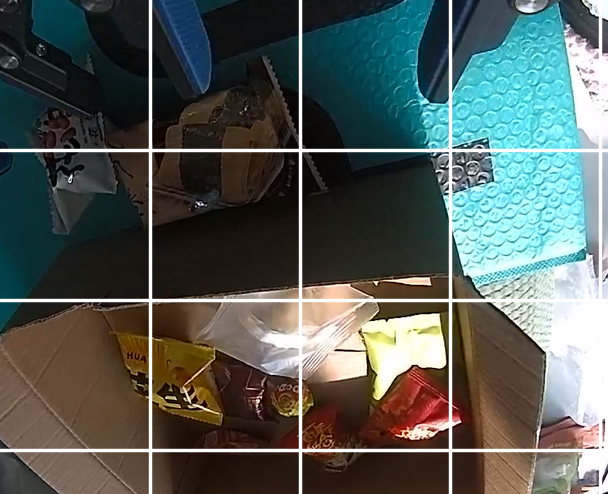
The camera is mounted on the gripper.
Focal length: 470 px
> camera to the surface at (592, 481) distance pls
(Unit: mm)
985 millimeters
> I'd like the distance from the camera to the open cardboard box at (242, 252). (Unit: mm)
182 millimeters
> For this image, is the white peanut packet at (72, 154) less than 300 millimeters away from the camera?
Yep
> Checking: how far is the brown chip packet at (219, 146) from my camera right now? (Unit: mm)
202 millimeters
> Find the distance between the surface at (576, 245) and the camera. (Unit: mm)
230 millimeters
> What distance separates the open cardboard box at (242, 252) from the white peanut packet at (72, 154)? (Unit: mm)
90 millimeters
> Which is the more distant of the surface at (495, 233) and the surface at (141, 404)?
The surface at (141, 404)
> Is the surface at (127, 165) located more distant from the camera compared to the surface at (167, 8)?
Yep
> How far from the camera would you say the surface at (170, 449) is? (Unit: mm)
335 millimeters
